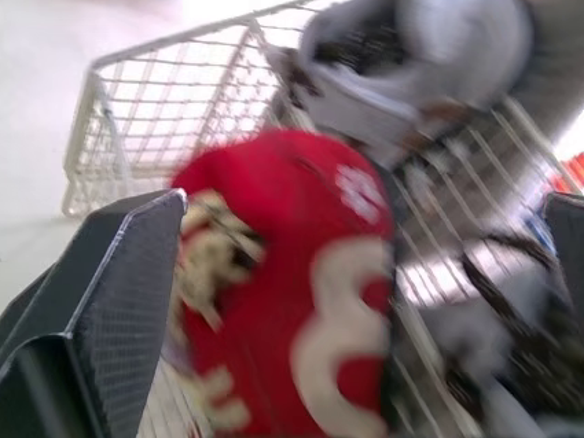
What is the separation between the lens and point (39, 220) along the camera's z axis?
0.291m

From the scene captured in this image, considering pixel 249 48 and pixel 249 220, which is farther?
pixel 249 48

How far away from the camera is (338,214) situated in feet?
0.492

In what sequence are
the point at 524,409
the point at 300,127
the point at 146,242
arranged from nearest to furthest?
the point at 146,242 → the point at 524,409 → the point at 300,127

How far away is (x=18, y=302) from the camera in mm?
66

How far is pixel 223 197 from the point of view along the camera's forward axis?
0.151 metres

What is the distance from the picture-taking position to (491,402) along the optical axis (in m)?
0.138

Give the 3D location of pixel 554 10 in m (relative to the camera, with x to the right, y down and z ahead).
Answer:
(0.096, -0.076, 0.189)

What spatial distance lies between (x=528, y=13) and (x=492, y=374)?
0.133m

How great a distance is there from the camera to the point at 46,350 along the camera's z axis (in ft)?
0.203

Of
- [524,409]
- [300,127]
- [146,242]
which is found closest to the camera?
[146,242]

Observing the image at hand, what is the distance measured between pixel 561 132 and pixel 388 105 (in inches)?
3.56

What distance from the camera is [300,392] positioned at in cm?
14.2

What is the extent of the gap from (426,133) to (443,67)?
3.0cm

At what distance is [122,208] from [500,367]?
10.4 centimetres

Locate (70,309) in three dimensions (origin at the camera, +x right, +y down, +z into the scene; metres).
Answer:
(-0.026, 0.010, 0.064)

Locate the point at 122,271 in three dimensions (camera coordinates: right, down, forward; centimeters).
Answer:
(-2.3, 0.7, 7.5)

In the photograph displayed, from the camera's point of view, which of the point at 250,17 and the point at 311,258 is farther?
the point at 250,17

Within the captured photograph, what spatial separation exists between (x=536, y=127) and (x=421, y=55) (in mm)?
63

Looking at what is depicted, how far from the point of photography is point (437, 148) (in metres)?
0.236

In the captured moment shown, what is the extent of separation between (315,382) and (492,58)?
11.8cm

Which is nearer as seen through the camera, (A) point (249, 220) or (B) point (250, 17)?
(A) point (249, 220)

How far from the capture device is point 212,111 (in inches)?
11.21
